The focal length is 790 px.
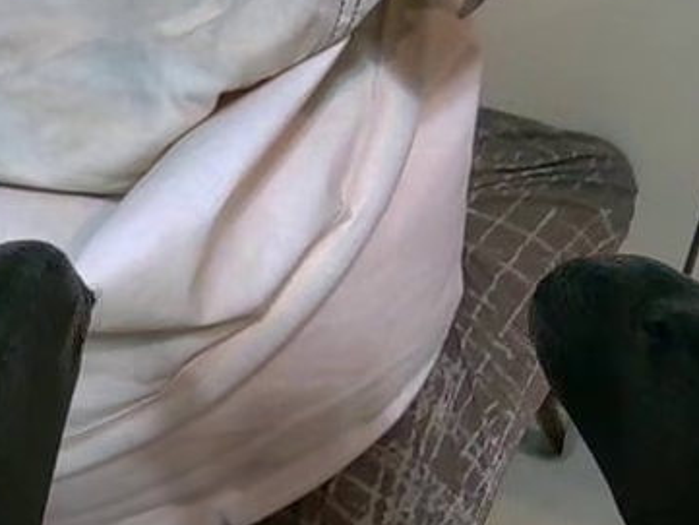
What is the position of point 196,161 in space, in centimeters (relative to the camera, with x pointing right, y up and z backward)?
(-5.0, 3.3, -25.0)

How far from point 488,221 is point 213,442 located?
23.1 centimetres

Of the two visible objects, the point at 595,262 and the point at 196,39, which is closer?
the point at 595,262

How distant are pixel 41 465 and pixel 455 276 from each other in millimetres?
330

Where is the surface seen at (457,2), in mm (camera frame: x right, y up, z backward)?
(34, 83, -254)

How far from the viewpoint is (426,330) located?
15.37 inches

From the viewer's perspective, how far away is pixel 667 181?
1.798 feet

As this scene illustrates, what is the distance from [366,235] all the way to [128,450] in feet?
0.42

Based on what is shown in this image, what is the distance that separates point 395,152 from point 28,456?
0.824 ft

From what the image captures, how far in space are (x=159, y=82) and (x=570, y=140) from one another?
34.3 centimetres

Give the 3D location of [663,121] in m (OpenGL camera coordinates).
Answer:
(0.196, 0.089, -0.516)

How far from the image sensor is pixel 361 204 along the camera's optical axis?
1.009 feet

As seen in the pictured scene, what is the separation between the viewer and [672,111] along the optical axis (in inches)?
19.98

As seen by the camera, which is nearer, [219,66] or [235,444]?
[219,66]

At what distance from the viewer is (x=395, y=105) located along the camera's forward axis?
30.8 centimetres

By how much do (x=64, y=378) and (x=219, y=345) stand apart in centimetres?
18.2

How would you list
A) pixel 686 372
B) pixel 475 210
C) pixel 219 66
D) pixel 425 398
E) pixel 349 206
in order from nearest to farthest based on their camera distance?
1. pixel 686 372
2. pixel 219 66
3. pixel 349 206
4. pixel 425 398
5. pixel 475 210

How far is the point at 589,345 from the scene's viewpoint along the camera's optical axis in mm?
96

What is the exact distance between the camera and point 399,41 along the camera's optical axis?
0.30 metres

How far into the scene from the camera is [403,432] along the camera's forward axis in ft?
1.36

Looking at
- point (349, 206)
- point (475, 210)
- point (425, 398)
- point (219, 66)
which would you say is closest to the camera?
point (219, 66)

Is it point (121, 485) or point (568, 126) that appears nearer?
point (121, 485)

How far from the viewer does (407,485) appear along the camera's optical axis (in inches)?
15.73
